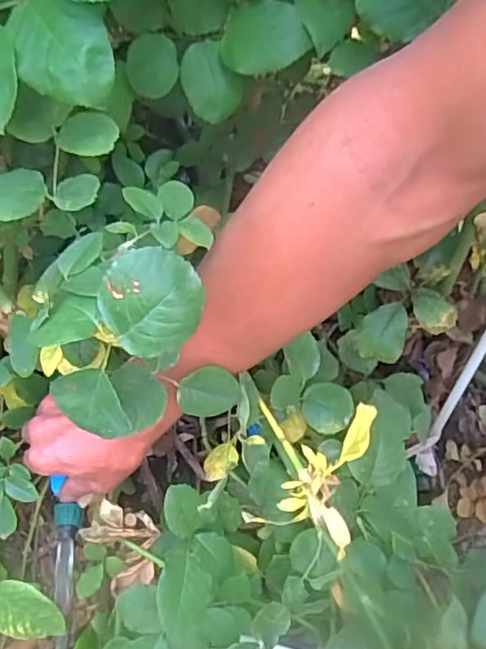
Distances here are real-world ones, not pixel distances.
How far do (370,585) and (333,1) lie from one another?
36.0 cm

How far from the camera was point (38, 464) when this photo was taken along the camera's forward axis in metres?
0.401

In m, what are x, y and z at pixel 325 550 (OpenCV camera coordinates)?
(0.058, 0.160, 0.404)

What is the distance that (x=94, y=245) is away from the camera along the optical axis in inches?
11.49

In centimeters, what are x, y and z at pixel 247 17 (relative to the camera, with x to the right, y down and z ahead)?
(-0.1, -17.3, 37.6)

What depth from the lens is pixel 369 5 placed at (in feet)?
1.124

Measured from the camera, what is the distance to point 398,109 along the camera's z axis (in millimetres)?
253

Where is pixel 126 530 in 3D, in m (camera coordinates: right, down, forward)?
(-0.089, 0.157, 0.423)

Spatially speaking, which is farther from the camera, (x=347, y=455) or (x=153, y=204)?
(x=347, y=455)

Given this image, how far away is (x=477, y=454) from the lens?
603mm

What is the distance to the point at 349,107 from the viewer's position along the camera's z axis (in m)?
0.266

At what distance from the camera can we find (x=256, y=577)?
1.392ft

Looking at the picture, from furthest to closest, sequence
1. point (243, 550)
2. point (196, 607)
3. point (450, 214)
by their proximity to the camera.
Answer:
point (243, 550), point (196, 607), point (450, 214)

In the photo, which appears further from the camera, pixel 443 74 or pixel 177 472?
pixel 177 472

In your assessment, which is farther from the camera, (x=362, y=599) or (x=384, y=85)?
(x=362, y=599)

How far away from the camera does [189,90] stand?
0.389 metres

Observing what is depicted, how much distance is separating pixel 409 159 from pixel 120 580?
0.351 m

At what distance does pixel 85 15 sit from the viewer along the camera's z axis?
262 mm

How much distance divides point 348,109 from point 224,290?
10.1cm

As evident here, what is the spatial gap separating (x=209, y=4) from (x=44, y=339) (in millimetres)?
239

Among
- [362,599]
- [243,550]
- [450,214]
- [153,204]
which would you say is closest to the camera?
[450,214]

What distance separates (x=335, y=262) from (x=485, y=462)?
0.412 m

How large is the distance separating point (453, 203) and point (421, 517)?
266mm
